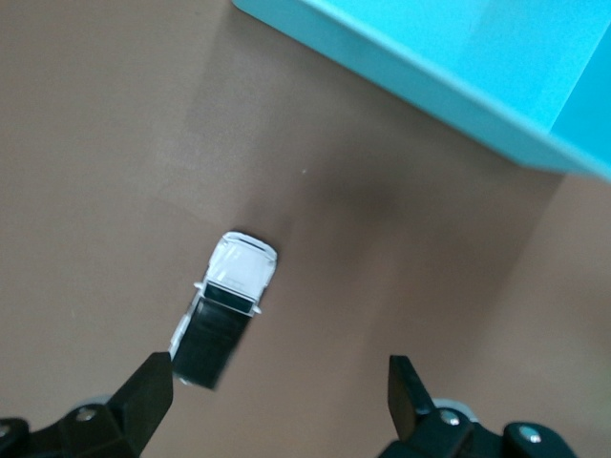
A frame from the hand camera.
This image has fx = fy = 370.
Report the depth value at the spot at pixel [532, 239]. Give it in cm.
35.7 cm.
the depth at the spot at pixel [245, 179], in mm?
315 mm.
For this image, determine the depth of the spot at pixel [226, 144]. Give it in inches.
12.1 in.
